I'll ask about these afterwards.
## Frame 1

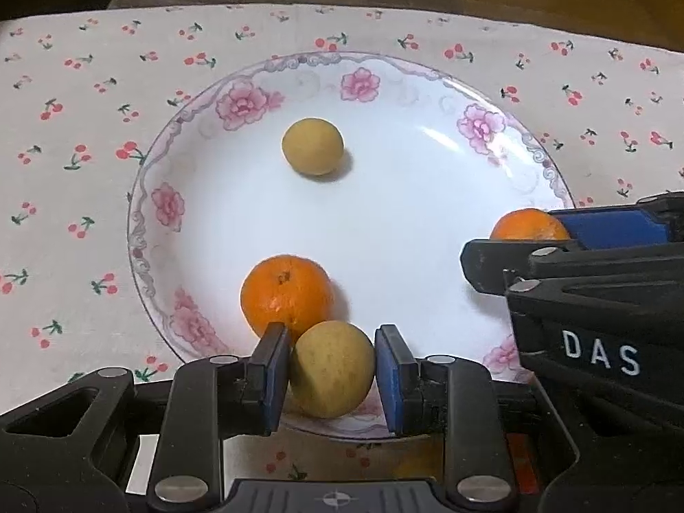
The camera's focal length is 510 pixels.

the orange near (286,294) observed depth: 17.4cm
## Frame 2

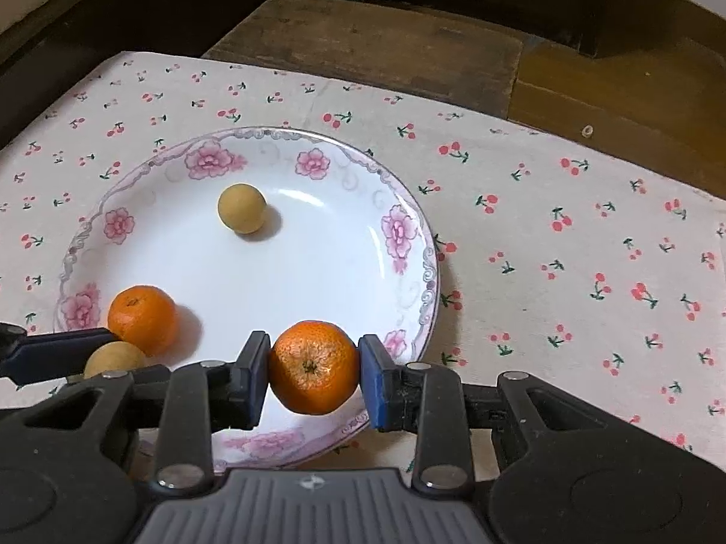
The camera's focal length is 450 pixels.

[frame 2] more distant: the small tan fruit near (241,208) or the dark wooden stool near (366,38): the dark wooden stool
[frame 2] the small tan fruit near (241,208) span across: 2.7cm
